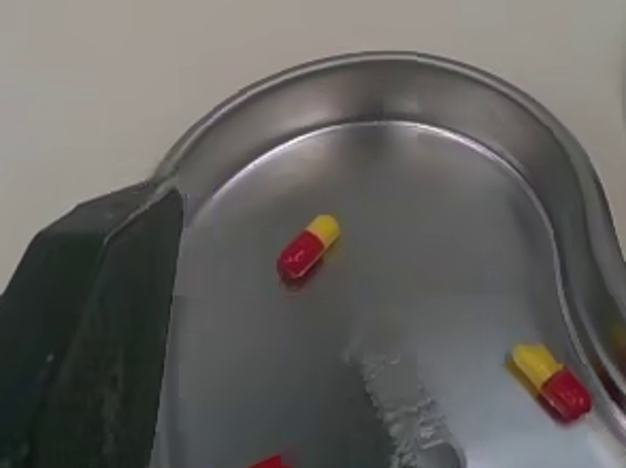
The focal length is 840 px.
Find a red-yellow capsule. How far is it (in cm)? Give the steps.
Position in the image: (541, 371)
Opposite edges: (515, 346), (583, 413)
Span in pixels = √((583 − 515)² + (413 − 346)²) = 95 px
Real span ≈ 2.0 cm
Distance = focal length × real span ÷ span in pixels = 840 × 2.0 ÷ 95 = 17.7 cm
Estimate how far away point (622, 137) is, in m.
0.237
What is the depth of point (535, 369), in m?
0.186
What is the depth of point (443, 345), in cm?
19.3
